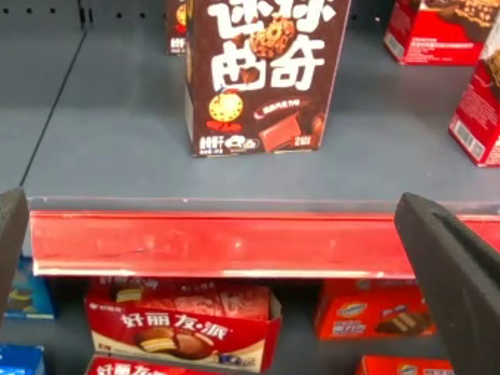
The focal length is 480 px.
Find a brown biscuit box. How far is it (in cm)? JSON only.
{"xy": [266, 2], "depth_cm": 26.0}
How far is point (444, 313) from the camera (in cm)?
10.0
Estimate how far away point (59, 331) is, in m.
0.67
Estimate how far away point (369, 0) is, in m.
0.49
